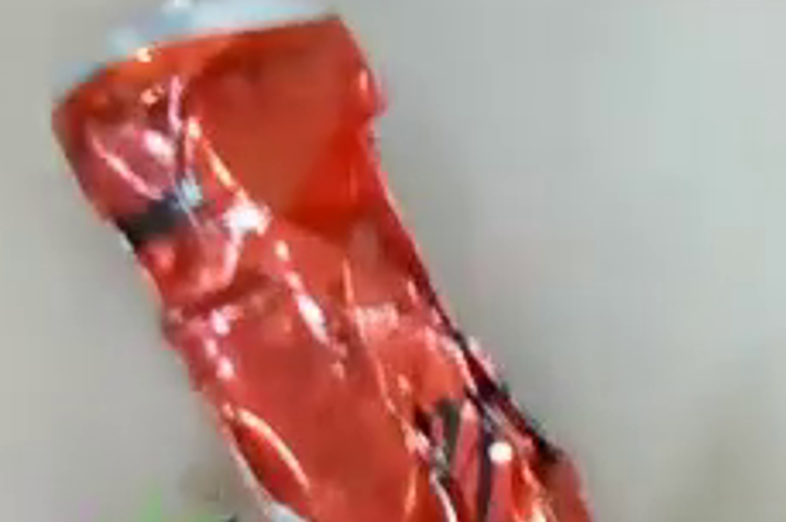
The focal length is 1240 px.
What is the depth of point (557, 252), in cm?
23.8
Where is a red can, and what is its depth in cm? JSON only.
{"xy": [348, 379], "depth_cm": 19.7}
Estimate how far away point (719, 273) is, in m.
0.240
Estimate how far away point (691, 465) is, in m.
0.238
